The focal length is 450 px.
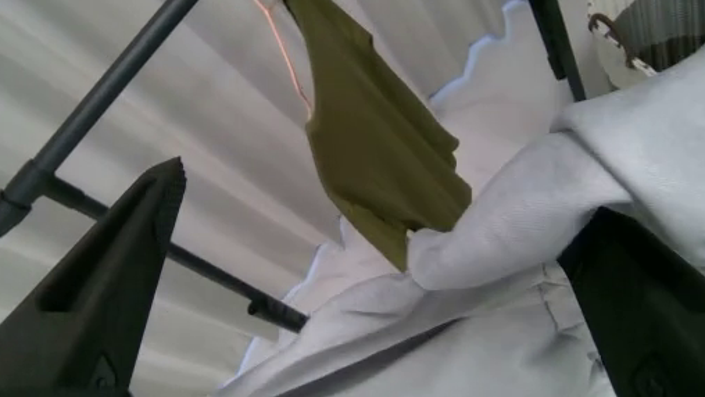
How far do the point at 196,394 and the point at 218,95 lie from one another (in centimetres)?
104.2

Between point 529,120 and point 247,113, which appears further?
point 529,120

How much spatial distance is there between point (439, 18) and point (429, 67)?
170 mm

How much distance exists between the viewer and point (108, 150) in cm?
105.8

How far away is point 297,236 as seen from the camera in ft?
5.04

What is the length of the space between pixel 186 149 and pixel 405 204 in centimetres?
71.4

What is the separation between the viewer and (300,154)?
4.587ft

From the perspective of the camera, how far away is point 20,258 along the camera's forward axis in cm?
104.0

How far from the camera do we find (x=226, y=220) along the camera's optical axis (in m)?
1.33

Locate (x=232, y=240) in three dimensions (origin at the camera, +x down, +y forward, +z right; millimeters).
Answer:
(131, 1373, -371)

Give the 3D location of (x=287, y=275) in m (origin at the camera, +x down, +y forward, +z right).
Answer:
(0.268, 1.568, -0.226)

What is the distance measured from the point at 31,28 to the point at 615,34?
1183mm

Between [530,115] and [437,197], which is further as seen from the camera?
[530,115]

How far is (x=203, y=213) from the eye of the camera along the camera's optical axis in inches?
50.17

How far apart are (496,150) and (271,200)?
758mm

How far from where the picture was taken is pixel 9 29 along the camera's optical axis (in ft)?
2.77

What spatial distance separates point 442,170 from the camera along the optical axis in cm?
85.7

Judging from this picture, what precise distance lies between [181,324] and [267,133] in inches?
26.10

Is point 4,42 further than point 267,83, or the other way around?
point 267,83

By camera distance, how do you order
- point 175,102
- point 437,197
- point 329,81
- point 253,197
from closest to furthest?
point 329,81
point 437,197
point 175,102
point 253,197

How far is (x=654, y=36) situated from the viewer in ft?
4.00

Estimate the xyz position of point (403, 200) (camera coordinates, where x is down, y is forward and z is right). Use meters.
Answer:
(0.003, 0.685, 0.075)

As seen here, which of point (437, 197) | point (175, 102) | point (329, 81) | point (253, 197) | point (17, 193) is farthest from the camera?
point (253, 197)
